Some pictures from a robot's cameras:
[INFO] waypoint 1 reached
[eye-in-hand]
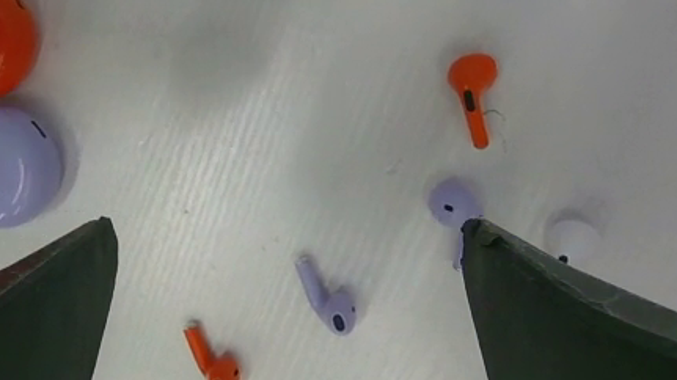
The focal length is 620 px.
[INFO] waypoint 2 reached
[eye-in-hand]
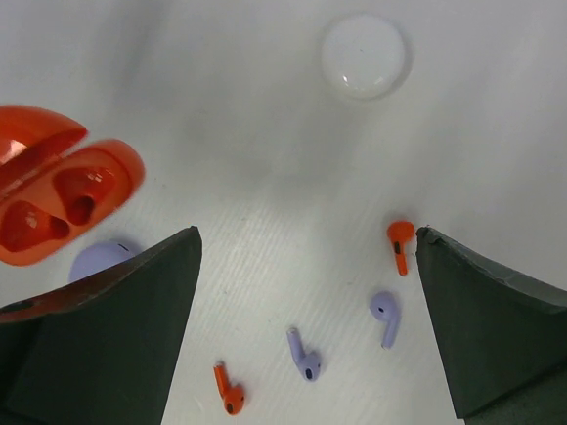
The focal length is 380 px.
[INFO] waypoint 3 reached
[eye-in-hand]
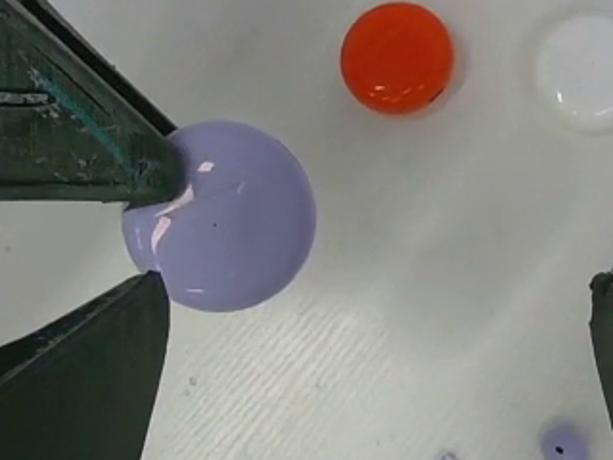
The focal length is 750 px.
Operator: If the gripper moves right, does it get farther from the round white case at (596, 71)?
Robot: no
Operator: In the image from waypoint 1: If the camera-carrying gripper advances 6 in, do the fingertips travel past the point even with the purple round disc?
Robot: yes
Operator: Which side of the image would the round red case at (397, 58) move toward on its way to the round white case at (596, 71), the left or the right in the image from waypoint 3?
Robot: right
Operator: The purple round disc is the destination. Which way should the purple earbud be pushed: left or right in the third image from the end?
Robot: left
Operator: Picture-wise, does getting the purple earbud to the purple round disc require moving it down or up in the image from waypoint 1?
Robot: up
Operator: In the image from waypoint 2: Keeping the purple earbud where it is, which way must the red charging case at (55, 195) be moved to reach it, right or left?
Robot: right
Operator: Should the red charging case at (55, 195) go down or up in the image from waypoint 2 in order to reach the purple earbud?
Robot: down
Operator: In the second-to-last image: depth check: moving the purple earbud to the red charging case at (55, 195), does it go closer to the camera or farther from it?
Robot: closer
